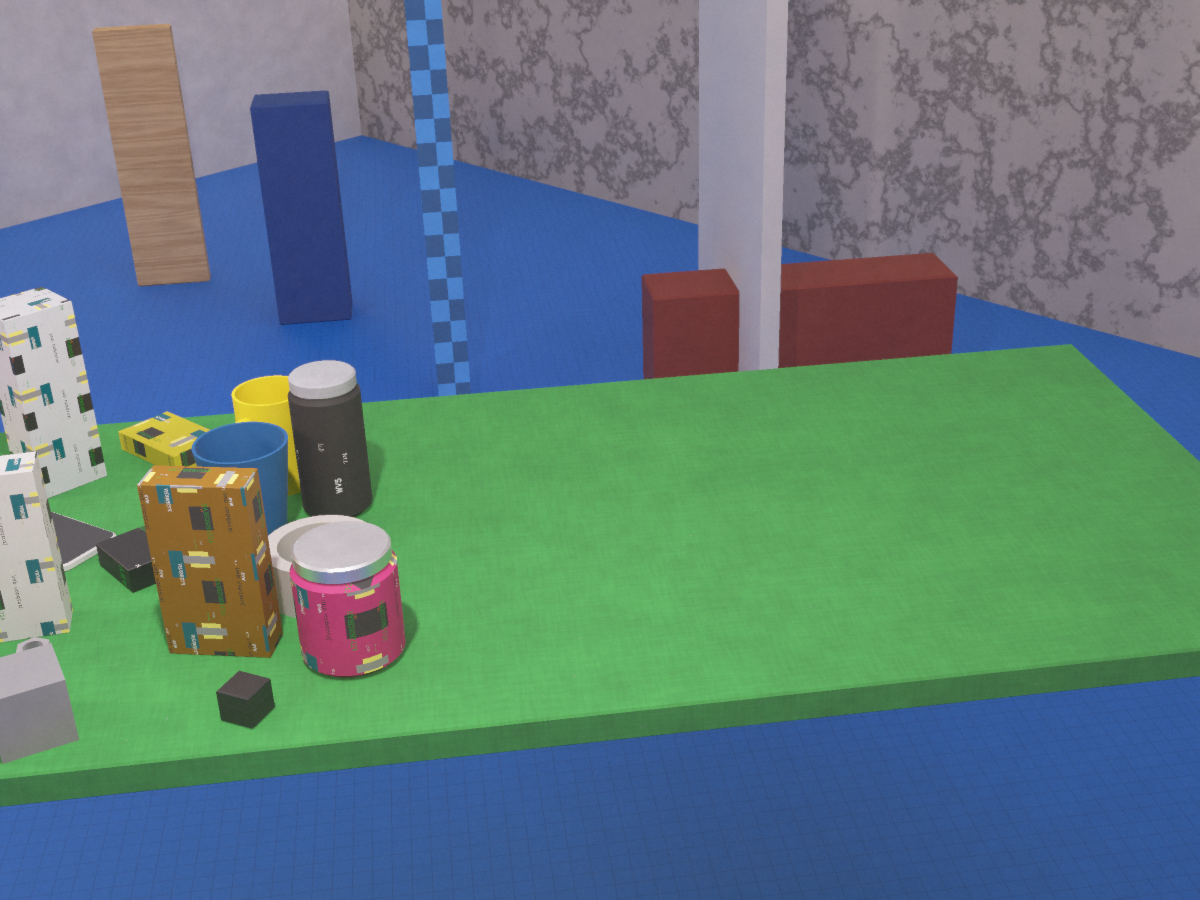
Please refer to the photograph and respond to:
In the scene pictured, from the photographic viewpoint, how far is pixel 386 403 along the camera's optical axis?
170.6 cm

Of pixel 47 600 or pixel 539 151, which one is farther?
pixel 539 151

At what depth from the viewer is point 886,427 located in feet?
5.287

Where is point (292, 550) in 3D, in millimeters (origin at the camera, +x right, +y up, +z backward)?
(-252, -82, -1205)

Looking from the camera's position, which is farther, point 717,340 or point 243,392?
point 717,340

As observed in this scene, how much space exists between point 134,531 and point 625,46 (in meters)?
3.065

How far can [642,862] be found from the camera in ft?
6.248

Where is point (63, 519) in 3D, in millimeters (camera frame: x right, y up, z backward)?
(-533, -69, -1464)

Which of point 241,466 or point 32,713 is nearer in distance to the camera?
point 32,713

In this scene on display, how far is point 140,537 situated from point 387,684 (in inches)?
13.14

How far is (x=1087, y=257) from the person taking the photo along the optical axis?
133.18 inches

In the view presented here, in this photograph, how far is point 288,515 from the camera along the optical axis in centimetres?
147.5

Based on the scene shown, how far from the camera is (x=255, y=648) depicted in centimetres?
125.0

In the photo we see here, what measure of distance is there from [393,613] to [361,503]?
0.866 ft

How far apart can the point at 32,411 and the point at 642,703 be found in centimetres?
71.6

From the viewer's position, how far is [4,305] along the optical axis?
1.467m

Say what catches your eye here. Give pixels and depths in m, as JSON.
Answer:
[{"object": "box", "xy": [47, 390], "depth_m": 1.484}, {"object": "block", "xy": [245, 699], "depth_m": 1.153}]

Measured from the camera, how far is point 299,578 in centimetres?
119.6
